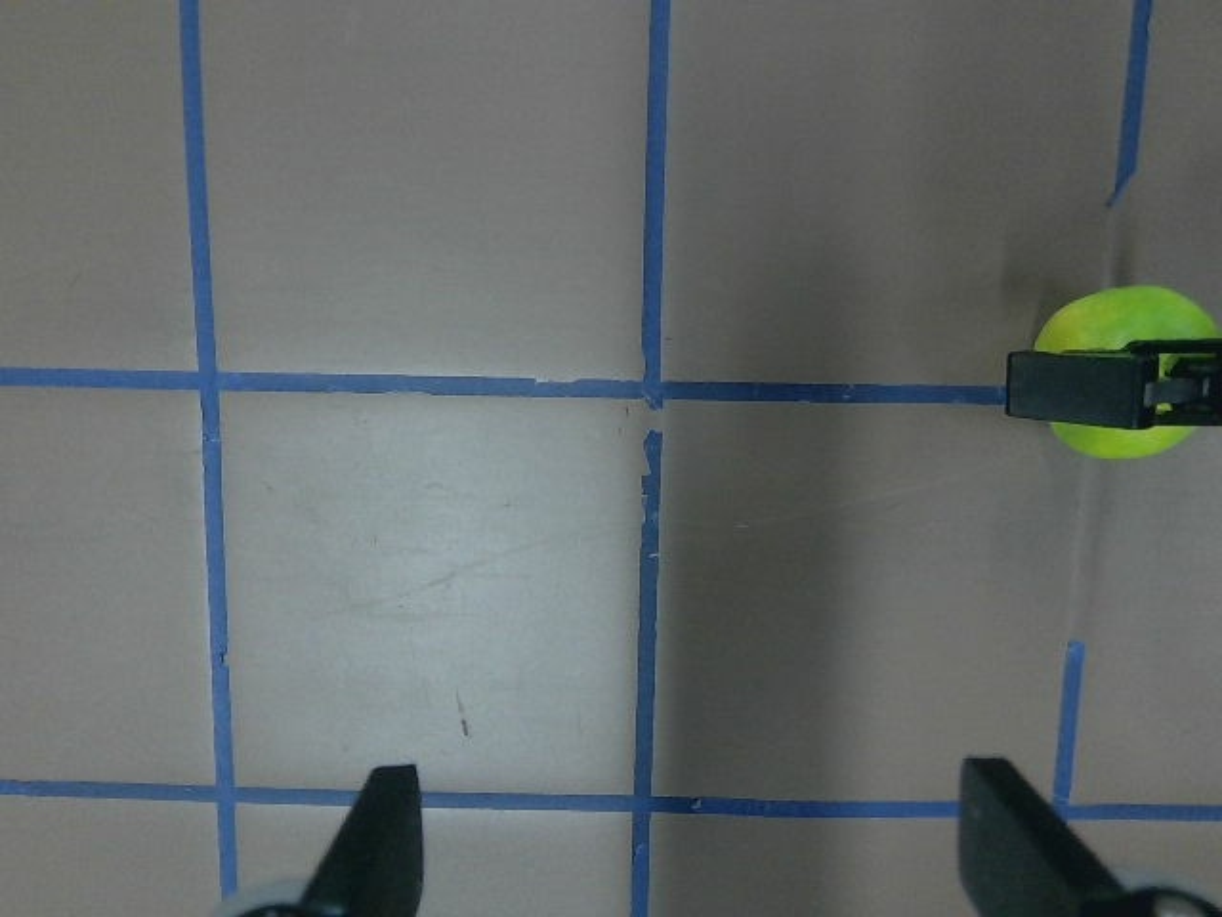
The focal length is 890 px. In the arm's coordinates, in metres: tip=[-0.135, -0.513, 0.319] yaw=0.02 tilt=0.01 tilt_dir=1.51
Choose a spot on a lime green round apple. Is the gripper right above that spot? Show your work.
Lime green round apple: at (1104, 319)
Spot straight below the gripper: (643, 505)
Offset right in the picture ≈ 0.220 m
Offset up in the picture ≈ 0.092 m
Picture right, in the arm's axes = (cos(yaw), sin(yaw)) = (cos(0.02), sin(0.02)) = (1.000, 0.020)
Picture up, in the arm's axes = (-sin(yaw), cos(yaw)) = (-0.020, 1.000)
Move = offset right × picture right + offset up × picture up = 0.220 × (1.000, 0.020) + 0.092 × (-0.020, 1.000) = (0.218, 0.096) m
Goal = tip + move = (-0.135, -0.513) + (0.218, 0.096) = (0.083, -0.417) m
Length of the move = √(0.218² + 0.096²) = 0.238 m
Lined up (within 0.02 m)? 0.238 ≥ 0.02, so no
